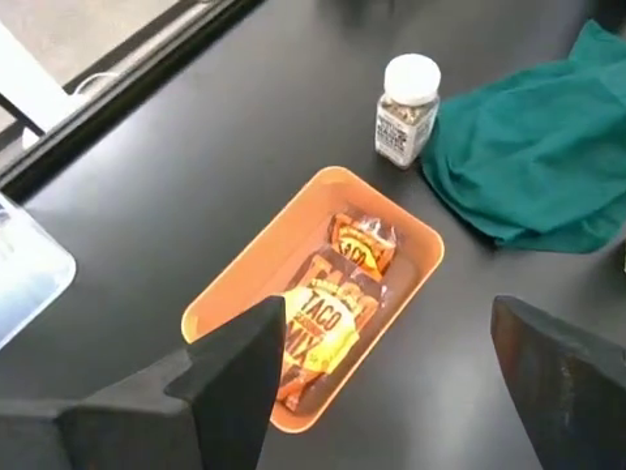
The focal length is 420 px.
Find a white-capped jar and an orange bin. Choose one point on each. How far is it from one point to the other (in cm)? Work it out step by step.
White-capped jar: pixel (407, 105), depth ≈ 35.3 cm
Orange bin: pixel (257, 274), depth ≈ 36.2 cm
Difference in the image plane ≈ 19.1 cm
Depth difference = 36.2 - 35.3 = 0.9 cm
Straight-line distance = √(difference in the image plane² + depth difference²) = √(19.1² + 0.9²) = 19.1 cm
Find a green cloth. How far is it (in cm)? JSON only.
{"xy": [547, 144], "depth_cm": 39.4}
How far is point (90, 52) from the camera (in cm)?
164.7
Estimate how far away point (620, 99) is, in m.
0.384
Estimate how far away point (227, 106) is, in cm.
47.4
